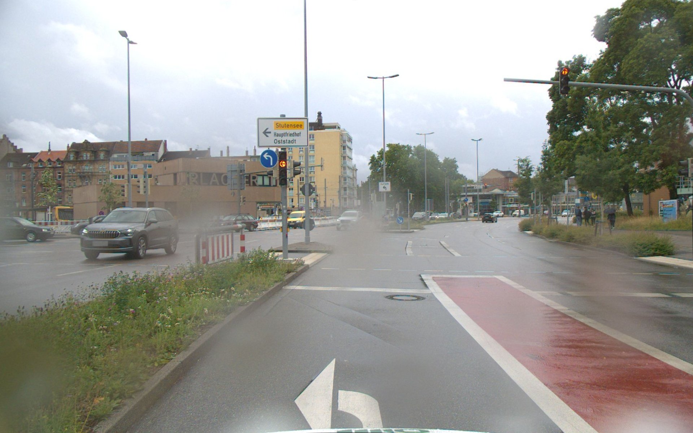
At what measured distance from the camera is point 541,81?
1867cm

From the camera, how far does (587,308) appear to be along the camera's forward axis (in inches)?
381

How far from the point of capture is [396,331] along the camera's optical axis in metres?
7.55

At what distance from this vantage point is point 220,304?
8183 mm

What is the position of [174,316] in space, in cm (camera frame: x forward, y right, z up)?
(699, -213, -118)

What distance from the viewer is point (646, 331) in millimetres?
7919

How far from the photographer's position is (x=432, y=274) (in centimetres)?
1492

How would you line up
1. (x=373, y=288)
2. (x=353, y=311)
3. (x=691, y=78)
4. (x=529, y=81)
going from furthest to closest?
(x=691, y=78) > (x=529, y=81) > (x=373, y=288) > (x=353, y=311)

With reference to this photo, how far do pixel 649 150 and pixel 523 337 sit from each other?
45.1 m

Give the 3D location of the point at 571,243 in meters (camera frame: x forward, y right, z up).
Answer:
(29.82, 11.21, -1.46)

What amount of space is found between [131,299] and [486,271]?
34.7 feet

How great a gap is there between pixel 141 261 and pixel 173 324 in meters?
12.2

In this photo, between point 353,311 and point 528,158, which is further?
point 528,158

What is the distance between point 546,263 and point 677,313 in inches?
370

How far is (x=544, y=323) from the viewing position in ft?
27.4

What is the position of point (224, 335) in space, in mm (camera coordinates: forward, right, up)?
(6951, -1527, -1397)

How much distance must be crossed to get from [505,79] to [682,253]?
947 centimetres

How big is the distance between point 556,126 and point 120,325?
194 ft

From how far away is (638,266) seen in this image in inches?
697

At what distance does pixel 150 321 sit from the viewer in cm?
677

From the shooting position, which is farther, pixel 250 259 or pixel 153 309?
pixel 250 259

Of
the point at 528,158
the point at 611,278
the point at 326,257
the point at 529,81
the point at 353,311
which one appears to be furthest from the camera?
the point at 528,158

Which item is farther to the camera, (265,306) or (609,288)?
(609,288)
